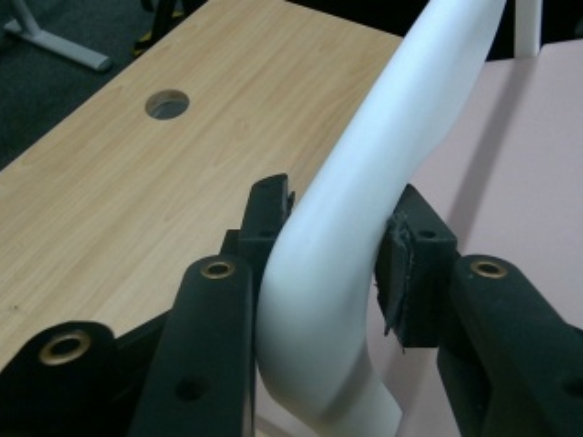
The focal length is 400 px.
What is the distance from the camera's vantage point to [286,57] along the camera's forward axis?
494 millimetres

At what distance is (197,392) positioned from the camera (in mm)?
54

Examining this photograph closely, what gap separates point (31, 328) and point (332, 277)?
321 millimetres

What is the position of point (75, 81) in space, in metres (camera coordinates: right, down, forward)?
(-0.801, -0.511, 1.483)

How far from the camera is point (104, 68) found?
150.2cm

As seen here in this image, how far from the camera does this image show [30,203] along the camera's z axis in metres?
0.381

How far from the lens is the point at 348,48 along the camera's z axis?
0.504 metres

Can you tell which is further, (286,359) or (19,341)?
(19,341)

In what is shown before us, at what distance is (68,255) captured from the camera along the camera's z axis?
13.75 inches

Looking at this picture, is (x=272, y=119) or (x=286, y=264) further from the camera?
(x=272, y=119)

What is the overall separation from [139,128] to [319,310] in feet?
1.329

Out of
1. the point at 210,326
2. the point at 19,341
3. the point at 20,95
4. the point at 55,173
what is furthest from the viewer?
the point at 20,95

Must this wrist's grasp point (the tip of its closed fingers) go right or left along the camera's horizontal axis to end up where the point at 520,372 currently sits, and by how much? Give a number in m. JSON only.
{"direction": "right", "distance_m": 0.024}

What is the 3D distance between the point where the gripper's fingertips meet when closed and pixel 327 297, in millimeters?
31

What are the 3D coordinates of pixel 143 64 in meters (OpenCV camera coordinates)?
(-0.182, -0.189, 0.489)

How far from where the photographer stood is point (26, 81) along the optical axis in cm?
148.2

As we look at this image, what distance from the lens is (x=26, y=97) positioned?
4.710 feet

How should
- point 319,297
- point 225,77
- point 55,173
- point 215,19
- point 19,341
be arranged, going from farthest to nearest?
1. point 215,19
2. point 225,77
3. point 55,173
4. point 19,341
5. point 319,297

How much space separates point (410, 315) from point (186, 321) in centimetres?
4.8

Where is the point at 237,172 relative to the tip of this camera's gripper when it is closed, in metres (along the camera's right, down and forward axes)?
(-0.061, -0.042, 0.290)

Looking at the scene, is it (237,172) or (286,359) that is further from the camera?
(237,172)

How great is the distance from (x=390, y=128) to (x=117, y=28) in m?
1.902

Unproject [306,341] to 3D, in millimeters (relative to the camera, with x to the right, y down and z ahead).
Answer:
(3, 26, 84)

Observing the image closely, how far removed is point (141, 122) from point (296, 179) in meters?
0.187

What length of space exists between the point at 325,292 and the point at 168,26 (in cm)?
160.9

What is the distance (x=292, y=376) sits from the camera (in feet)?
0.280

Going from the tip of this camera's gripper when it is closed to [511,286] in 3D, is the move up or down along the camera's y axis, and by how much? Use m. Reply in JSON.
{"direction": "down", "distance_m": 0.017}
